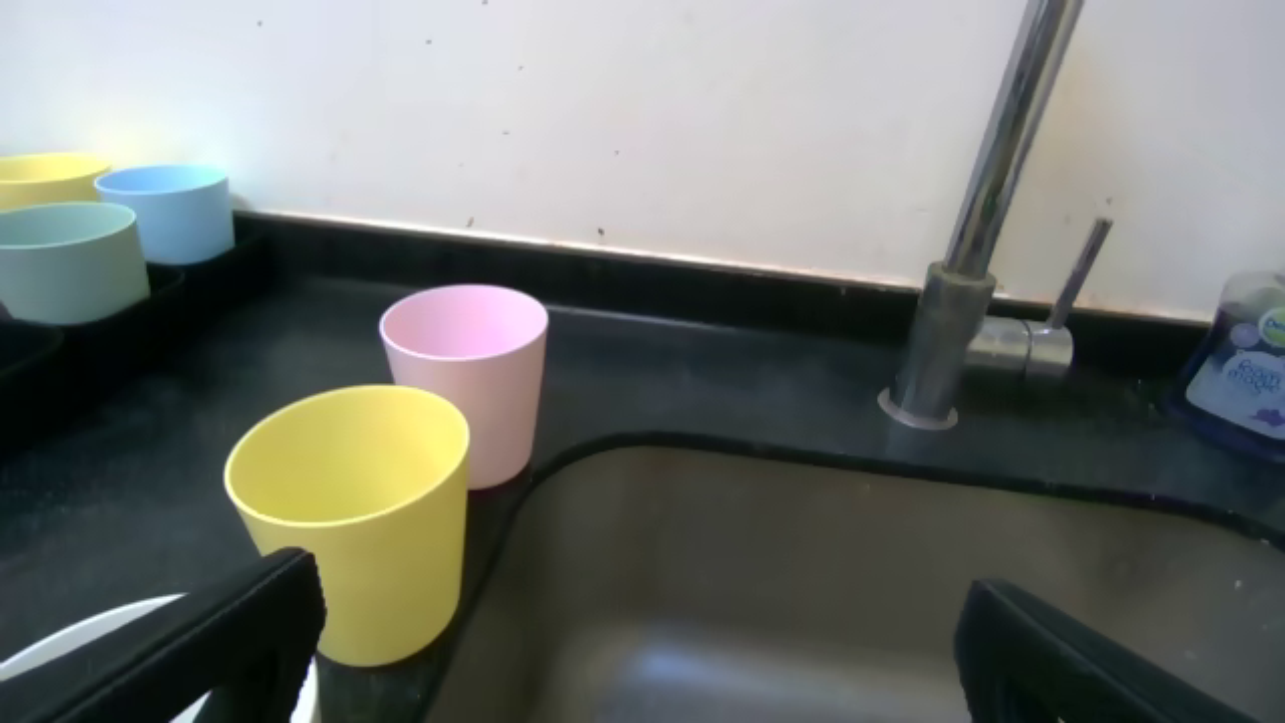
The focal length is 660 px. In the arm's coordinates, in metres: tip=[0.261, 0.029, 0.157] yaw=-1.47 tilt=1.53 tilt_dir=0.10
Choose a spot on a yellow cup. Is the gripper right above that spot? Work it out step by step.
Yellow cup: at (346, 474)
Going straight down, the gripper lands: below the picture
Gap right in the picture: about -0.114 m
Gap up in the picture: about 0.130 m
Picture right, in the arm's axes = (cos(yaw), sin(yaw)) = (cos(-1.47), sin(-1.47)) = (0.101, -0.995)
Picture up, in the arm's axes = (-sin(yaw), cos(yaw)) = (0.995, 0.101)
Move = gap right * picture right + gap up * picture up = -0.114 * (0.101, -0.995) + 0.130 * (0.995, 0.101) = (0.118, 0.127) m
Target = tip + move = (0.261, 0.029) + (0.118, 0.127) = (0.379, 0.156) m
Distance to move = sqrt(0.118^2 + 0.127^2) = 0.173 m
Lined up (within 0.02 m)? 0.173 >= 0.02, so no
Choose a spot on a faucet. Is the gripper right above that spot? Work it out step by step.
Faucet: at (960, 338)
Going straight down, the gripper lands: below the picture
Gap right in the picture: about 0.179 m
Gap up in the picture: about 0.264 m
Picture right, in the arm's axes = (cos(yaw), sin(yaw)) = (cos(-1.47), sin(-1.47)) = (0.101, -0.995)
Picture up, in the arm's axes = (-sin(yaw), cos(yaw)) = (0.995, 0.101)
Move = gap right * picture right + gap up * picture up = 0.179 * (0.101, -0.995) + 0.264 * (0.995, 0.101) = (0.281, -0.151) m
Target = tip + move = (0.261, 0.029) + (0.281, -0.151) = (0.542, -0.122) m
Distance to move = sqrt(0.281^2 + (-0.151)^2) = 0.319 m
Lined up (within 0.02 m)? 0.319 >= 0.02, so no
